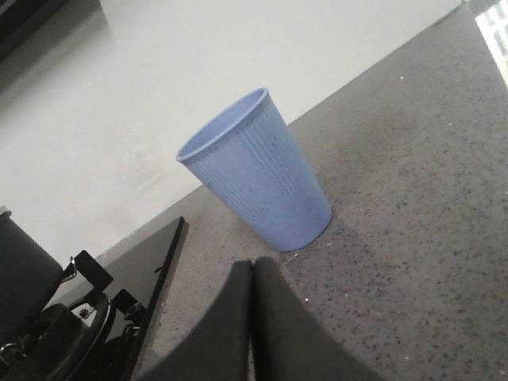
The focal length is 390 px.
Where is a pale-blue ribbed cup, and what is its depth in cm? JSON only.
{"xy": [244, 155], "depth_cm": 25.1}
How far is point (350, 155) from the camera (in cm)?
37.1
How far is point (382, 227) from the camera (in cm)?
25.4
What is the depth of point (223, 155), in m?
0.25
